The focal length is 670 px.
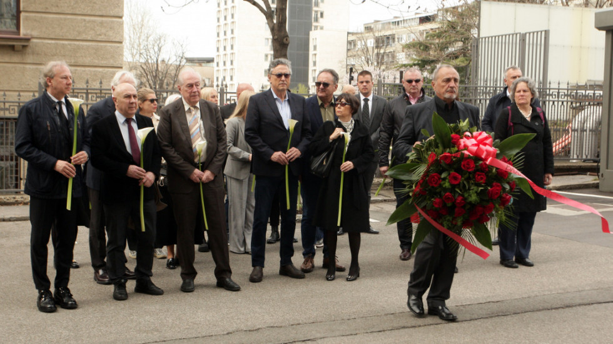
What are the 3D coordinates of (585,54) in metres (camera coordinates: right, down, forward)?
(8.58, -3.60, 20.58)

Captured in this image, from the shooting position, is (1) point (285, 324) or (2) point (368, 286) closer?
(1) point (285, 324)

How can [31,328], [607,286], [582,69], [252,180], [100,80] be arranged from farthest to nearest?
1. [582,69]
2. [100,80]
3. [252,180]
4. [607,286]
5. [31,328]

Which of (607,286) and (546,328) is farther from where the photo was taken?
(607,286)

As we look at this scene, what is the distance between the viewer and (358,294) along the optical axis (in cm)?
646

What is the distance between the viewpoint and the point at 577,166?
15.9 m

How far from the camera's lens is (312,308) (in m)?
5.99

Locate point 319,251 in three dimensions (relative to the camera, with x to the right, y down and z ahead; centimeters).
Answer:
(17, 103, 866)

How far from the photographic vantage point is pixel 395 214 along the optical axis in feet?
18.2

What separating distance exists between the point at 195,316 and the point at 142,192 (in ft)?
4.48

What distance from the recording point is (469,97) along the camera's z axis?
51.6 ft

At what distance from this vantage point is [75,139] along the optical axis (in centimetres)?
599

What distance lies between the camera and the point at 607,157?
14078mm

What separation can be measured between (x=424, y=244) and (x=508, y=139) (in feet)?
3.67

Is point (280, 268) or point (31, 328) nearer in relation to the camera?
point (31, 328)

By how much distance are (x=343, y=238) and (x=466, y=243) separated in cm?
434

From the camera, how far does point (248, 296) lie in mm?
6418

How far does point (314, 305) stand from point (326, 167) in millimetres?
1577

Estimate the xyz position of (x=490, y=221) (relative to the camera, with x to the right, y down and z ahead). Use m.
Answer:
(1.50, 0.41, 5.46)

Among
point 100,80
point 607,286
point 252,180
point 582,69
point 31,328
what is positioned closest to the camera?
point 31,328

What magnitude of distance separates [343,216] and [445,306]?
66.7 inches

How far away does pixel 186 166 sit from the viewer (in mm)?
6508

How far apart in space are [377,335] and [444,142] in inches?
63.1
